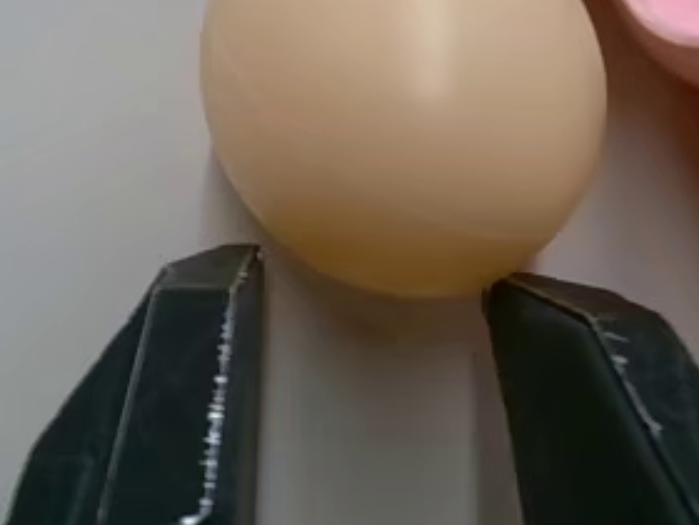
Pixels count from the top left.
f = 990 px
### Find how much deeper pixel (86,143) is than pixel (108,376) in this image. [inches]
about 1.1 inches

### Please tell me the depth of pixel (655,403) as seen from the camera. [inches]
about 2.9 inches

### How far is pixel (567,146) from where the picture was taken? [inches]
about 3.5 inches

